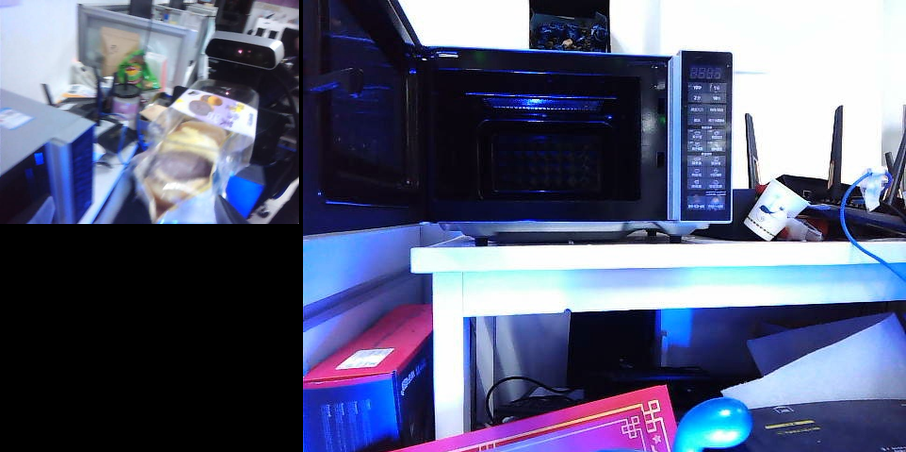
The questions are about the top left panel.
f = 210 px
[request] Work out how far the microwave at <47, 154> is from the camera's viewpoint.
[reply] Along the camera's viewing axis, the microwave at <47, 154> is 0.353 meters out.
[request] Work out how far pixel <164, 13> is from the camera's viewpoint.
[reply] Along the camera's viewing axis, pixel <164, 13> is 2.037 meters out.
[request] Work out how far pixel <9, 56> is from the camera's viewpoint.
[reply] Along the camera's viewing axis, pixel <9, 56> is 0.695 meters out.
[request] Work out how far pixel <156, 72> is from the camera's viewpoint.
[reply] Along the camera's viewing axis, pixel <156, 72> is 1.034 meters out.
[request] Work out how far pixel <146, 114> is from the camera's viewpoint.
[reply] Along the camera's viewing axis, pixel <146, 114> is 0.830 meters out.
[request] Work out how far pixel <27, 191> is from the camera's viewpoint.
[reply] Along the camera's viewing axis, pixel <27, 191> is 0.338 meters out.
